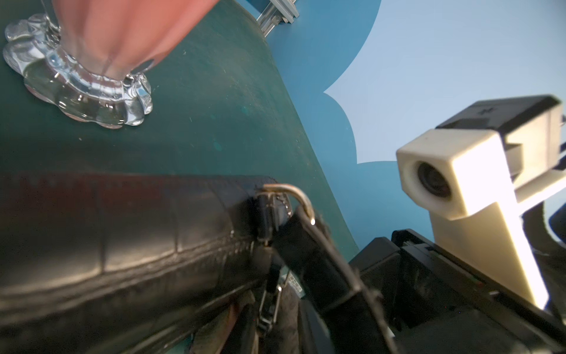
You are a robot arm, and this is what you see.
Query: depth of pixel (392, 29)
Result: 406 millimeters.
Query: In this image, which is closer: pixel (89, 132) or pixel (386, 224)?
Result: Pixel (89, 132).
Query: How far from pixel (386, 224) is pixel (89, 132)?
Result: 520 millimeters.
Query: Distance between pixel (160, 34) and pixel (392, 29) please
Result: 466 millimeters.
